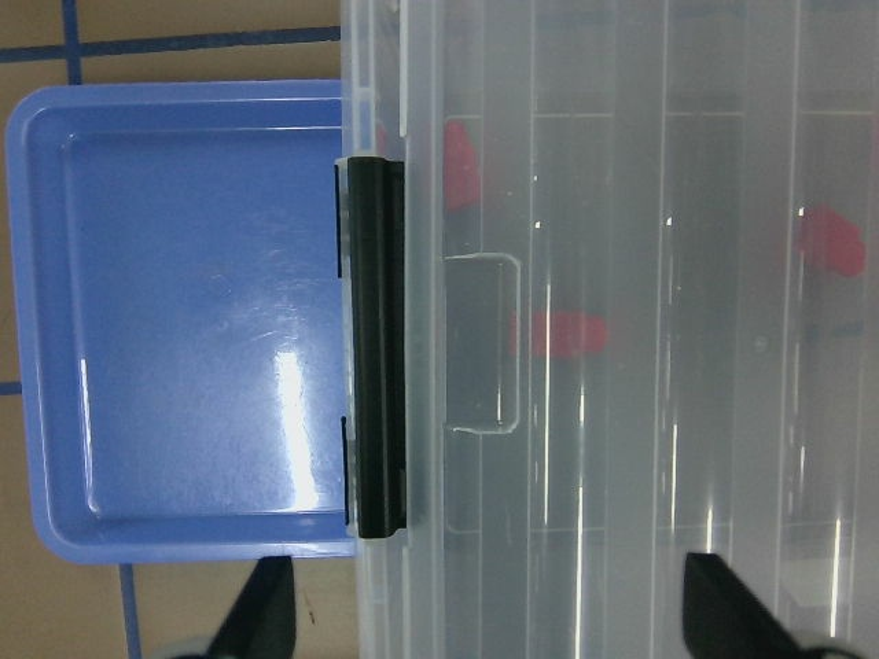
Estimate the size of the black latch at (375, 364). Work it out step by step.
Real size ≈ 17.9 cm
Edges: (374, 156), (377, 537)
Size in pixels = √((377 − 374)² + (537 − 156)²) = 381 px
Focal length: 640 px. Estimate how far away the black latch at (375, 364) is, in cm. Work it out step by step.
Distance = focal length × real size ÷ size in pixels = 640 × 17.9 ÷ 381 = 30.1 cm
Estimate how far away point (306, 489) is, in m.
0.47
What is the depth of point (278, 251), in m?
0.46
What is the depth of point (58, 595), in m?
0.48
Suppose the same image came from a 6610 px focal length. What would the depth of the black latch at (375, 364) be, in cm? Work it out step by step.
Distance = focal length × real size ÷ size in pixels = 6610 × 17.9 ÷ 381 = 310.5 cm
